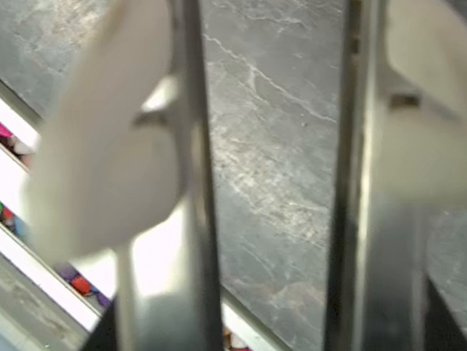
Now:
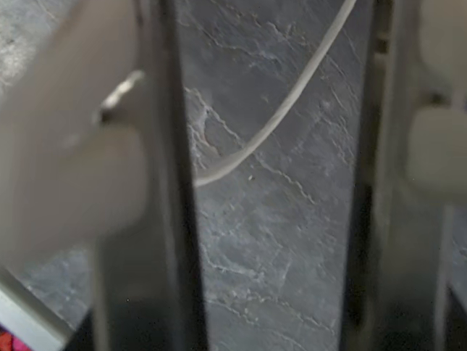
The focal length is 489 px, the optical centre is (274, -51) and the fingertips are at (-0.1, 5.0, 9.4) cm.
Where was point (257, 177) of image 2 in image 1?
[309, 123]
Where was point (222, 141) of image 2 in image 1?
[270, 94]
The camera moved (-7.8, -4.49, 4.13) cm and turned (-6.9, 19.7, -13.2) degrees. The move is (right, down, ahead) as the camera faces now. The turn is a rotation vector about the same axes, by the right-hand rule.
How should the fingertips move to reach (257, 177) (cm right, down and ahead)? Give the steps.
In image 1: (309, 123)
Lens distortion: small
With the camera's turn undone = (309, 123) rotated by (6.9, -19.7, 13.2) degrees = (105, 49)
Shift in x = 105 − 257 = -152 px
Pixels from centre = 105 − 274 = -169 px
Depth = (focal length × move right − pixels from centre × move ahead) ÷ shift = (489 × (-7.8) − (-169) × 4.13) ÷ (-152) = (-3814.2 − (-697.97)) ÷ (-152) = -3116.23 ÷ (-152) = 20.5 cm
Right of the camera ≈ -0.7 cm
Down from the camera ≈ 9.0 cm
From the fingertips = (right, down, depth) − fingertips = (-0.7, 9.0, 20.5) − (-0.1, 5.0, 9.4) = (-0.6, 4.0, 11.1) cm
Is that point where the fingertips would close? no
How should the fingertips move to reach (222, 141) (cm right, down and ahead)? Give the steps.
In image 1: (270, 94)
Lens distortion: small
With the camera's turn undone = (270, 94) rotated by (6.9, -19.7, 13.2) degrees = (69, 15)
Shift in x = 69 − 222 = -153 px
Pixels from centre = 69 − 274 = -205 px
Depth = (focal length × move right − pixels from centre × move ahead) ÷ shift = (489 × (-7.8) − (-205) × 4.13) ÷ (-153) = (-3814.2 − (-846.65)) ÷ (-153) = -2967.55 ÷ (-153) = 19.4 cm
Right of the camera ≈ -2.0 cm
Down from the camera ≈ 7.1 cm
From the fingertips = (right, down, depth) − fingertips = (-2.0, 7.1, 19.4) − (-0.1, 5.0, 9.4) = (-1.9, 2.1, 10.0) cm
Is that point where the fingertips would close? no
